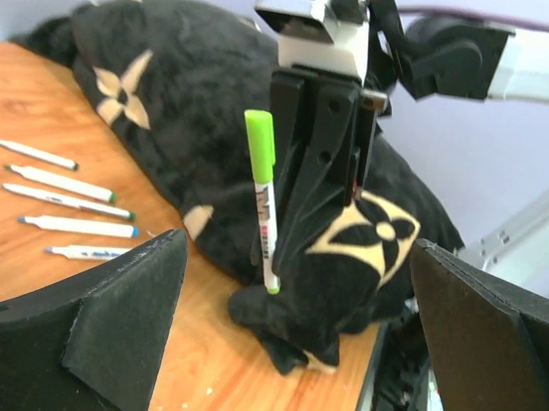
Check the distance from my fingertips to the white marker at <41, 176>. -> The straight-line distance between the gripper tips and the white marker at <41, 176> is 387mm.
